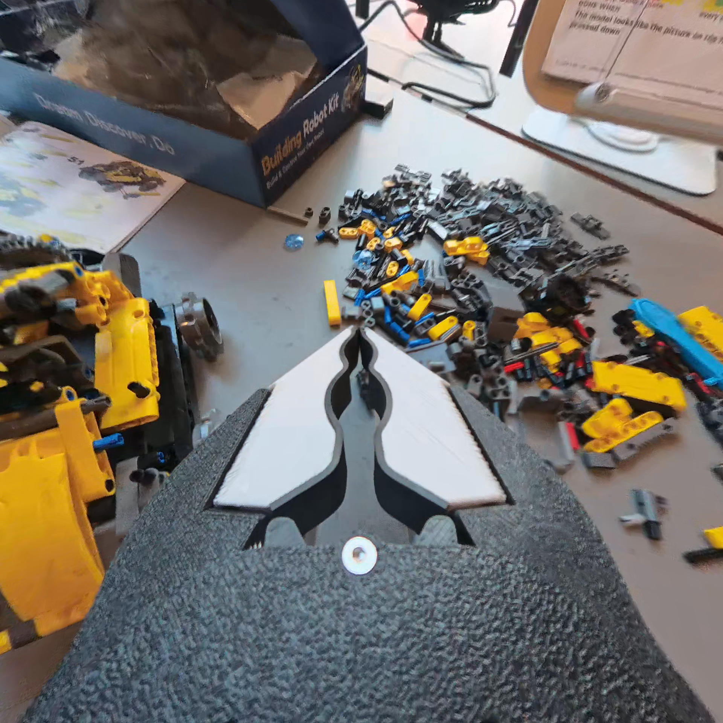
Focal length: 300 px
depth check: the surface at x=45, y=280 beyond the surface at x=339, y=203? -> No
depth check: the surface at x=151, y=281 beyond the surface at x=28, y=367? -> Yes
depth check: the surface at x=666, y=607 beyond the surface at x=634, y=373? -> No
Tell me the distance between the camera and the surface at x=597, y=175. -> Around 13.6 inches
